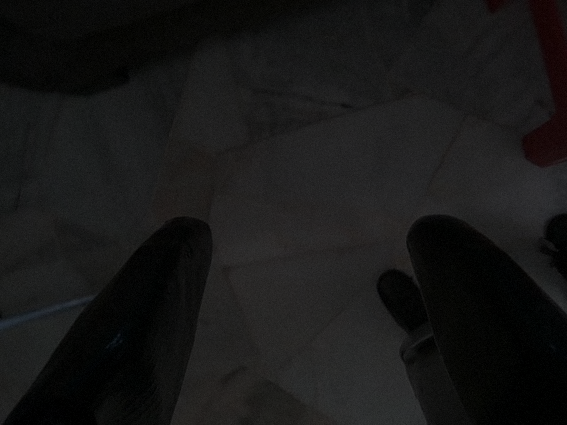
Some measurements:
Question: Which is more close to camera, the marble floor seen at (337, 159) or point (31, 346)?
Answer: marble floor seen at (337, 159)

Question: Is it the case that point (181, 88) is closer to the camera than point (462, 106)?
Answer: no

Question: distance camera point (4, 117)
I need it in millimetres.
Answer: 861

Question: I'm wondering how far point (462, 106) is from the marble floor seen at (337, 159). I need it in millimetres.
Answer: 238

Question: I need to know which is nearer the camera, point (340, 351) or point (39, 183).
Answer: point (340, 351)

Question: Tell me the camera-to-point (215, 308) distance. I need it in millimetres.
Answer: 730

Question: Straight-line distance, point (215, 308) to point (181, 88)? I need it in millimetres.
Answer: 460

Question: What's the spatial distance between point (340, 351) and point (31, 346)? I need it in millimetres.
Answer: 733

